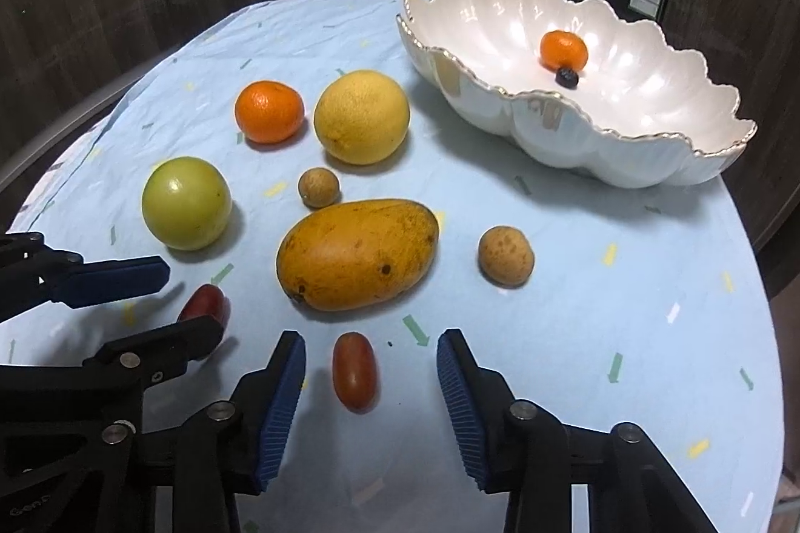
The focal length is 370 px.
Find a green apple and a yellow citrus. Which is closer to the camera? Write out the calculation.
Green apple: pixel (186, 203), depth ≈ 15.9 cm
Yellow citrus: pixel (362, 117), depth ≈ 18.9 cm
Compare the depths: 15.9 < 18.9
Closer to the camera: green apple
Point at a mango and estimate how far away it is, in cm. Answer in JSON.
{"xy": [359, 253], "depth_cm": 14.3}
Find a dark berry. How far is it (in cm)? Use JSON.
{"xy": [566, 77], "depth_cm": 26.0}
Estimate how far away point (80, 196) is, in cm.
22.1
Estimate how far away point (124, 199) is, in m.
0.215
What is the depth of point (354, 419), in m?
0.133
